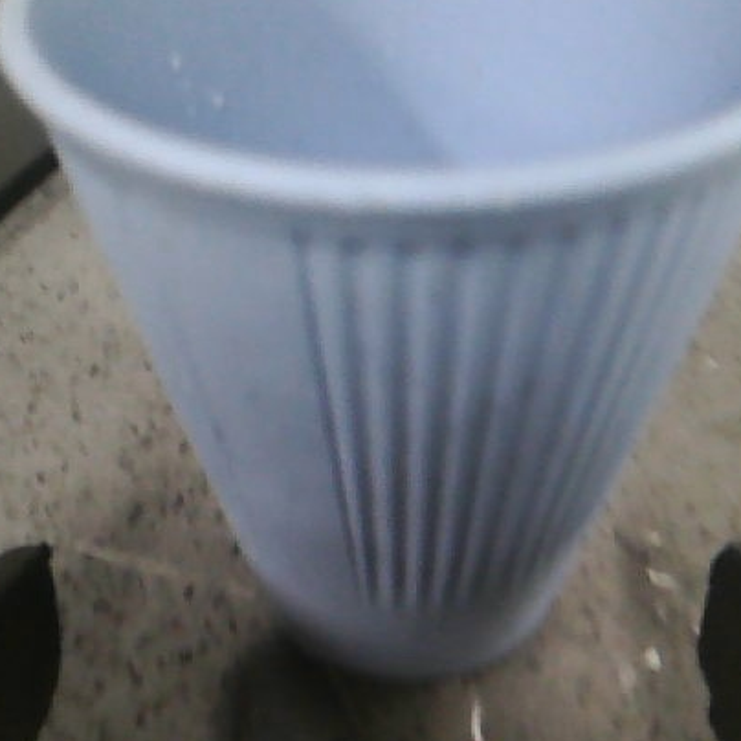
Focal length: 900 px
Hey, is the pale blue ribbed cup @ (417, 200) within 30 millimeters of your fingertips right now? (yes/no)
No.
